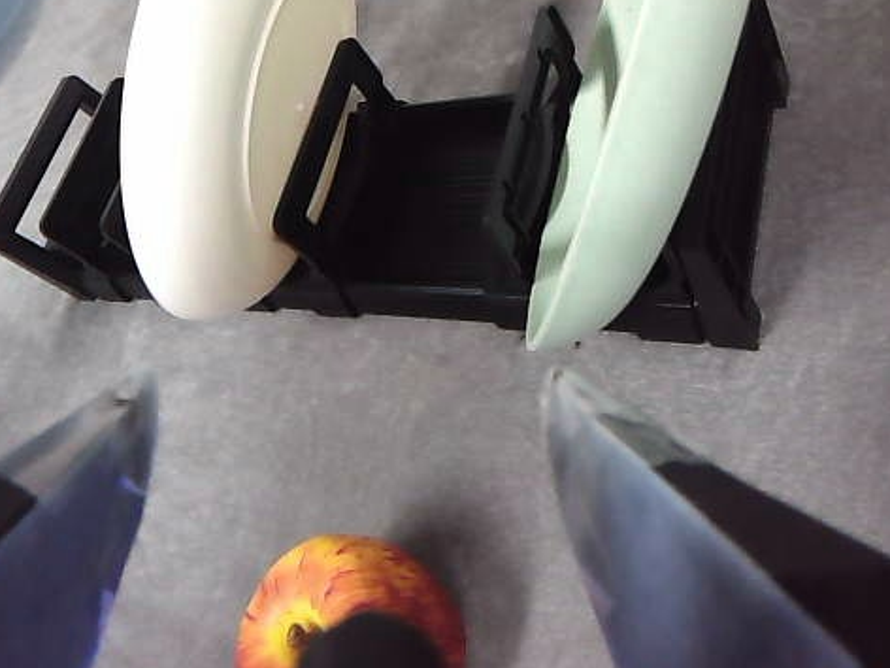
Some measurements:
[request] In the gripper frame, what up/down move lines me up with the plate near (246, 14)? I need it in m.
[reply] Up: 0.035 m.
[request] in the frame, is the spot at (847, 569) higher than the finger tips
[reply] No.
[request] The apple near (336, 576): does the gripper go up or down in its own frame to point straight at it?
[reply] Down.
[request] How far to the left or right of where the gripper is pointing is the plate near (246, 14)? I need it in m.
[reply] Left: 0.039 m.
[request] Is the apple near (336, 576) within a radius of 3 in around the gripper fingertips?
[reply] No.
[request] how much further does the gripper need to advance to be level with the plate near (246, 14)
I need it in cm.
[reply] Roughly 20.2 cm.
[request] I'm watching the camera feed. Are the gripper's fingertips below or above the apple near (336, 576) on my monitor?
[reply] Above.
